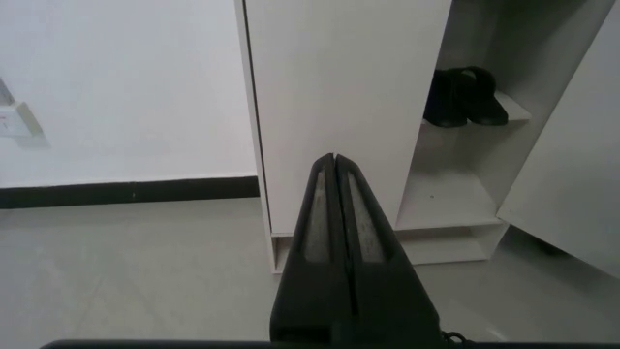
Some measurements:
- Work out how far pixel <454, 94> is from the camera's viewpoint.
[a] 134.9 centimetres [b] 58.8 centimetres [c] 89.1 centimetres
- [b]
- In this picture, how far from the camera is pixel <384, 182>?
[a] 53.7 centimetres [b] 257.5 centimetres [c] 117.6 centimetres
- [a]
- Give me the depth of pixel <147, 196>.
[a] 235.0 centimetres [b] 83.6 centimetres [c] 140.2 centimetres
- [b]
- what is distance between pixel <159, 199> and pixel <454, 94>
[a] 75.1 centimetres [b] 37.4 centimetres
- [a]
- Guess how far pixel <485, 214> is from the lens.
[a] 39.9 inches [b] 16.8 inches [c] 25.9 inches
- [c]
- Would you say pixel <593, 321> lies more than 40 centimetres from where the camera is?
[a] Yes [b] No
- [a]
